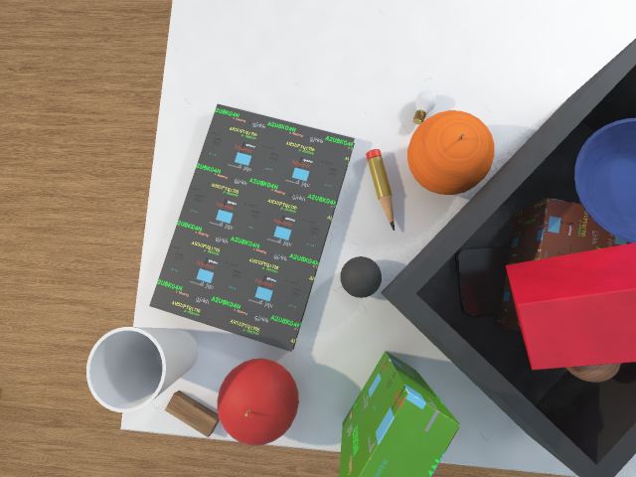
The camera is separated from the box at (x=396, y=425) by 24.9cm.
The distance separating the block at (x=193, y=413) and the point at (x=327, y=359) is roughly 15.1cm.
Looking through the camera, the block at (x=193, y=413) is about 41.8cm away.
The straight-line distance between the point at (x=607, y=79) and the box at (x=396, y=425) is 31.4cm.
